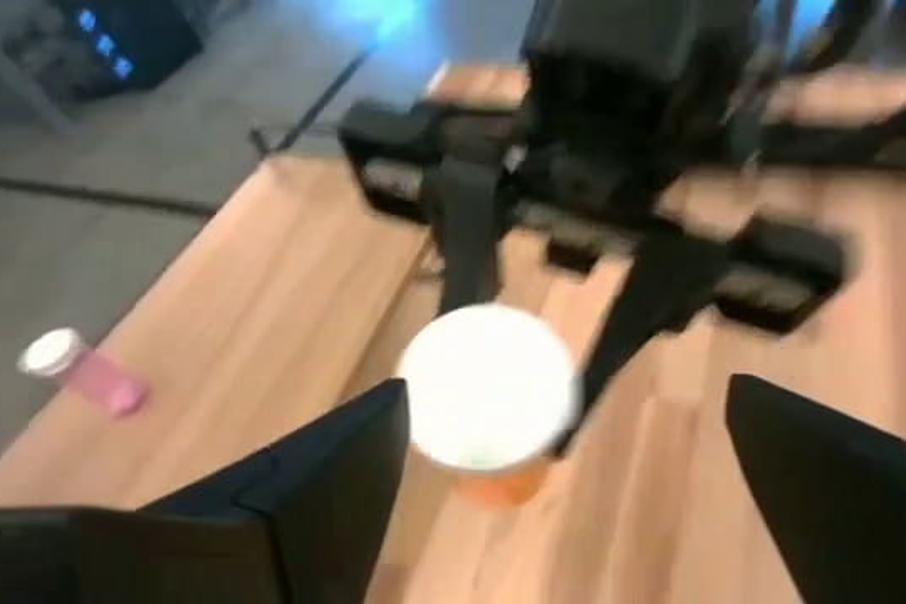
Input: If this photo were rotated 90 degrees counterclockwise, would the white-capped translucent pink bottle at <59, 358> be above or below the white cap at <487, 366>?
Output: Below
Input: Poking the white-capped translucent pink bottle at <59, 358> so it moves away from the image's vertical centre line: left or right side?
Output: Right
Input: Using a camera frame where z increases straight out from the lens, is the z value of the white cap at <487, 366> smaller than that of the white-capped translucent pink bottle at <59, 358>?
Output: Yes
